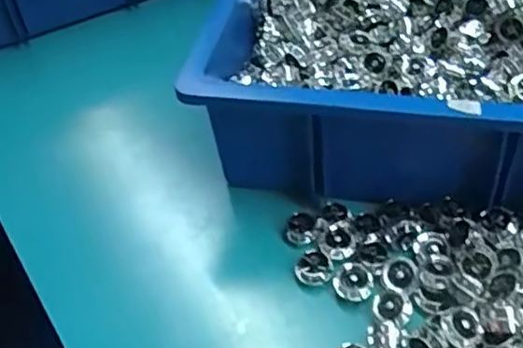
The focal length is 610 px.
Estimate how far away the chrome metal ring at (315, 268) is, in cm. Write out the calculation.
Edges: (294, 269), (332, 269)
Real size: about 2.6 cm
Size in the image = 332 - 294 = 38 px
Depth = focal length * real size / size in the image = 610 * 2.6 / 38 = 41.7 cm
